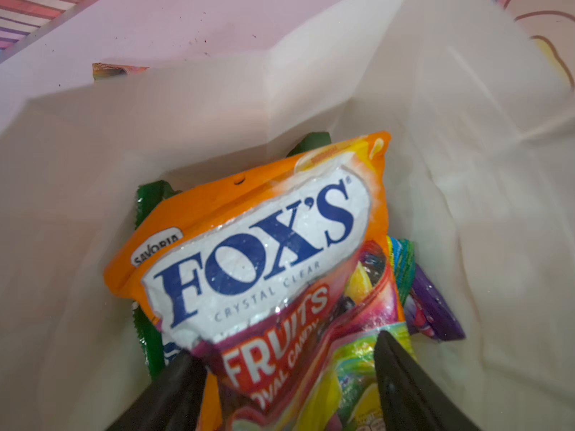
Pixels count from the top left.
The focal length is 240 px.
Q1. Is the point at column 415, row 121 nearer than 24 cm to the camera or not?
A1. yes

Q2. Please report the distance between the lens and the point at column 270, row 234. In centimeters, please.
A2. 8.6 cm

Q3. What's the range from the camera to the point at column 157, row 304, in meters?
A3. 0.084 m

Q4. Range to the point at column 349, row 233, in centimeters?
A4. 8.9 cm

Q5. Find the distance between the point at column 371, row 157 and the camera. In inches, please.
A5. 3.8 in

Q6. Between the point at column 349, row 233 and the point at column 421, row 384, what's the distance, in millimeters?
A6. 46 mm

